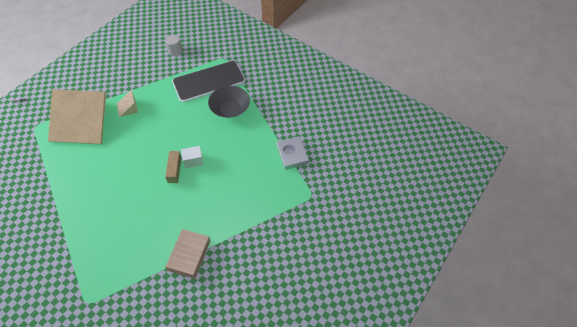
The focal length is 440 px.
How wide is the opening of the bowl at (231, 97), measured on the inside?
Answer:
around 9.0 cm
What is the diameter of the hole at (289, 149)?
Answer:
around 2.6 cm
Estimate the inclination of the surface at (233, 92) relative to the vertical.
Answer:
around 44°
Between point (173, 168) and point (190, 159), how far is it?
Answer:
around 3.8 cm
